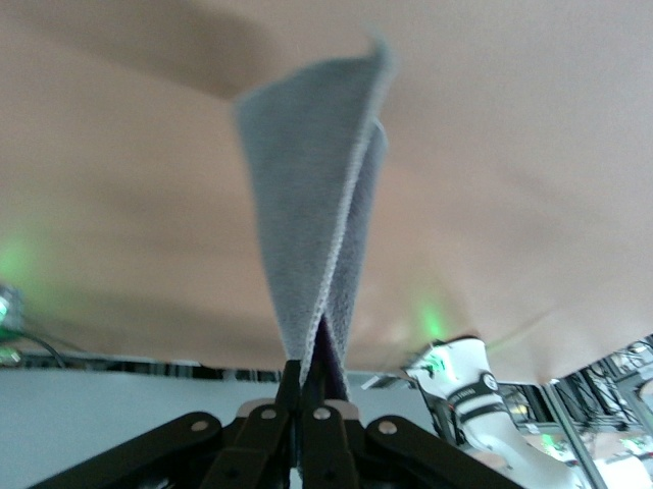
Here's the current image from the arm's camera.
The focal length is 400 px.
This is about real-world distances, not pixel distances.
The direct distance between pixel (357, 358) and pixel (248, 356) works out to 270 mm.
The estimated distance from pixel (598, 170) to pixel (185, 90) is 586 mm.
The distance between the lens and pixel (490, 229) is 656 mm.
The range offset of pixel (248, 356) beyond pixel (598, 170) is 261 mm.
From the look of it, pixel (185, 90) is 393 mm from the camera.
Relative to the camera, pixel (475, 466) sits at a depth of 94 mm.
